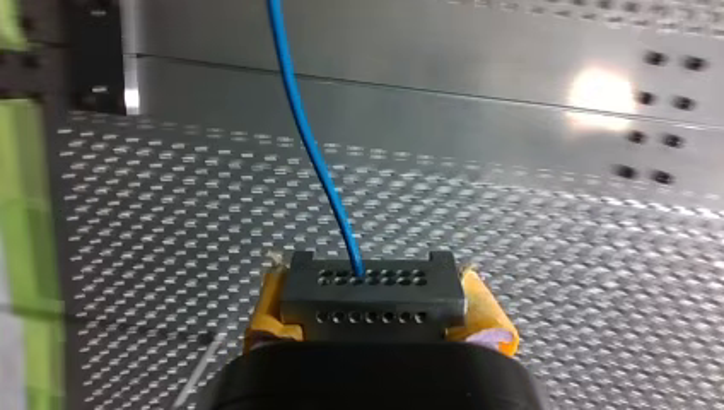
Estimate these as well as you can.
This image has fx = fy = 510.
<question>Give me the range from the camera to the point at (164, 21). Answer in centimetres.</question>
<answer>~41.2cm.</answer>
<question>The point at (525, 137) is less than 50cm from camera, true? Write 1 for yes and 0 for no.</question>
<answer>1</answer>
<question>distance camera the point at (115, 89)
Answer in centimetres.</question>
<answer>~42.7cm.</answer>
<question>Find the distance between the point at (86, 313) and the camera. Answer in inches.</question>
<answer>~19.9in.</answer>
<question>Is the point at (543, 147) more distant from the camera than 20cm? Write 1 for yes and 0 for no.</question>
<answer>1</answer>
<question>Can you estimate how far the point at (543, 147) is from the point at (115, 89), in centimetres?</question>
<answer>~35.7cm.</answer>
